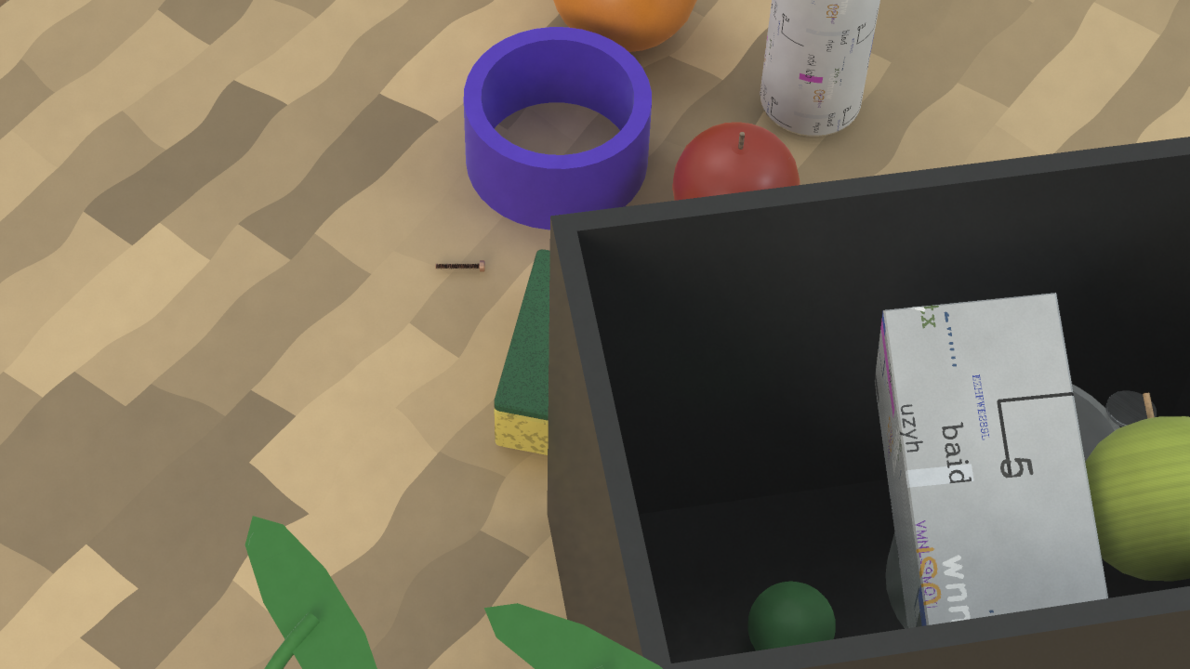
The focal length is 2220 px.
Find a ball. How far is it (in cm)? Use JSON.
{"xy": [790, 617], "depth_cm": 94.3}
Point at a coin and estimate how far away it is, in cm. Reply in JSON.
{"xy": [1127, 408], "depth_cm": 92.3}
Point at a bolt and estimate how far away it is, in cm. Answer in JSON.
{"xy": [463, 266], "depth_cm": 109.2}
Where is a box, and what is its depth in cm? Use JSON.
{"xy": [985, 460], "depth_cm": 81.8}
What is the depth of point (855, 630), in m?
0.982
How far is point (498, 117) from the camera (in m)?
1.147
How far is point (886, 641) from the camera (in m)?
0.736
